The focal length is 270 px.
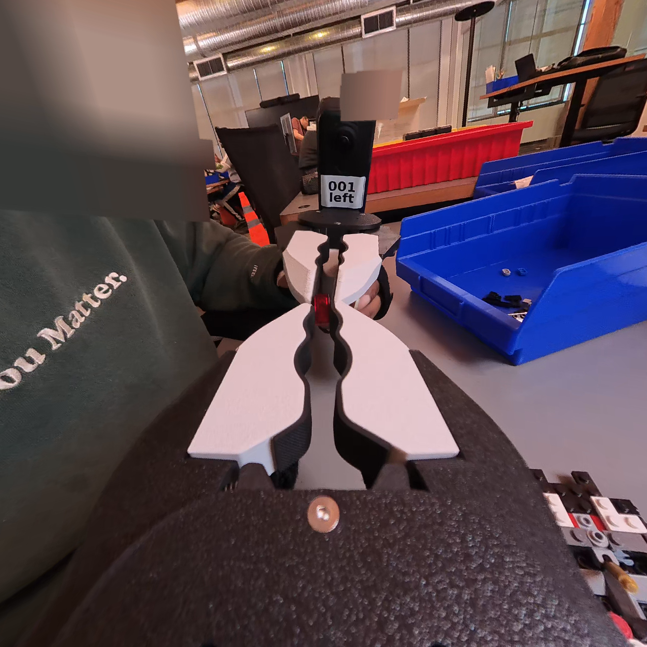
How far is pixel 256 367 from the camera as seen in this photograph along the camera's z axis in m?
0.088

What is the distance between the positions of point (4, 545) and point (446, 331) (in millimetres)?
367

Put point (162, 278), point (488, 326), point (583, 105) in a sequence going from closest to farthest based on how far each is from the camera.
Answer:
point (488, 326)
point (162, 278)
point (583, 105)

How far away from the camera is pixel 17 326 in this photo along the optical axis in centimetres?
16.2

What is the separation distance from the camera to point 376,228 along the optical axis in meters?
0.224

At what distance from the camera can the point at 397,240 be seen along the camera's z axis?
201mm

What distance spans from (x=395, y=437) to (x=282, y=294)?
310 mm

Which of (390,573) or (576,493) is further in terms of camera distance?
(576,493)

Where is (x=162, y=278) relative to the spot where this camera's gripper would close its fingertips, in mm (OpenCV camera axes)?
(-168, -39, 140)

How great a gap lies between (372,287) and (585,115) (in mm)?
4604

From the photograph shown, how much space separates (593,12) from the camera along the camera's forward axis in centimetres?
281.3

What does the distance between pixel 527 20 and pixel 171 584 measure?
7725 millimetres

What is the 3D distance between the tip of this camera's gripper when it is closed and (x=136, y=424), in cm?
18.2

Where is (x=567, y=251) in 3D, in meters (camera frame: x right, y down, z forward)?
(0.375, -0.111, 0.416)

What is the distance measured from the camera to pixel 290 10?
403.0 cm

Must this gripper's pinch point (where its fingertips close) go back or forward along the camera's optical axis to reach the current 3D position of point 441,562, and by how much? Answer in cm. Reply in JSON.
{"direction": "back", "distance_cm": 10.0}

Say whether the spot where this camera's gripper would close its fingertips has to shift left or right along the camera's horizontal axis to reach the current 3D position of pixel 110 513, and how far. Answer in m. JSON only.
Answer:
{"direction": "left", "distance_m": 0.041}

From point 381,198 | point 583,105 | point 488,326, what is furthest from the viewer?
point 583,105

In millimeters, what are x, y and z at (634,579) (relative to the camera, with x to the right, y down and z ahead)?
(146, 120, 127)

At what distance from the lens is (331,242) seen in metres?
0.227

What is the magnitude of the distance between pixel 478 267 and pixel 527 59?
3.609m

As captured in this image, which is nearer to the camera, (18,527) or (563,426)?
(18,527)

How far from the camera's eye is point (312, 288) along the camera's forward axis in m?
0.151

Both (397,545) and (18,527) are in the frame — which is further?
(18,527)

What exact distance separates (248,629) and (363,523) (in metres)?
0.022

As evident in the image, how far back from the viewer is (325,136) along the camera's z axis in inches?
8.26

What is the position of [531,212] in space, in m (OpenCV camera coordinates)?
(0.307, -0.163, 0.400)
